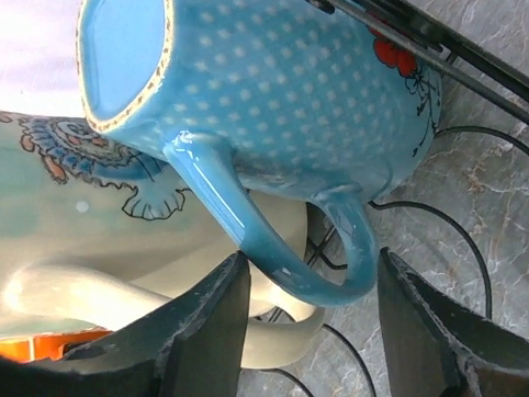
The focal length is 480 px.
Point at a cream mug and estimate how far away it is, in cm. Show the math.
Position in the image: (47, 234)
Edges: (54, 117), (54, 331)
Span in pixels = 331 - 117 = 214 px
True span ≈ 7.0 cm
Distance = focal length · true span / span in pixels = 480 · 7.0 / 214 = 15.7 cm
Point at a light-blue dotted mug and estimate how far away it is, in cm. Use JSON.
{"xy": [247, 86], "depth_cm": 12.0}
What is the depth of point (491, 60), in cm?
15.0
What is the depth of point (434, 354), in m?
0.077
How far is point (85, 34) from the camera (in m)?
0.133
